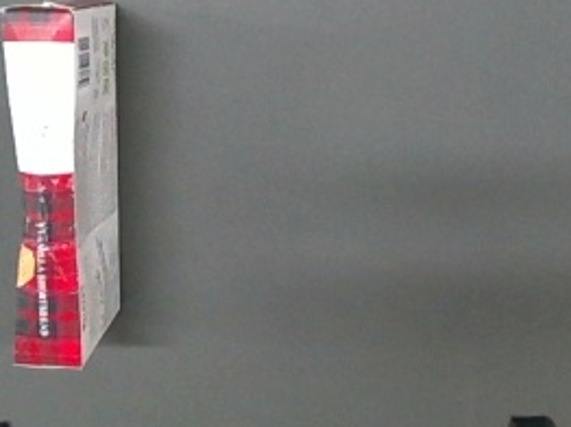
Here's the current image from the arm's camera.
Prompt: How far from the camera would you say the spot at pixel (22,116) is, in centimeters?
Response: 45.0 centimeters

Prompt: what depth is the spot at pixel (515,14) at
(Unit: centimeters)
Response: 52.4 centimeters

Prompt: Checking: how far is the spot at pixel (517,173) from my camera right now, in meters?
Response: 0.550 meters

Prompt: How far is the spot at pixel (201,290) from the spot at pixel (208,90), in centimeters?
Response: 13.6 centimeters

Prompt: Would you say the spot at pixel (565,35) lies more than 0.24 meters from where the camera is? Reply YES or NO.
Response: YES

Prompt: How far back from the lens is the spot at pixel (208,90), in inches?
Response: 21.4 inches

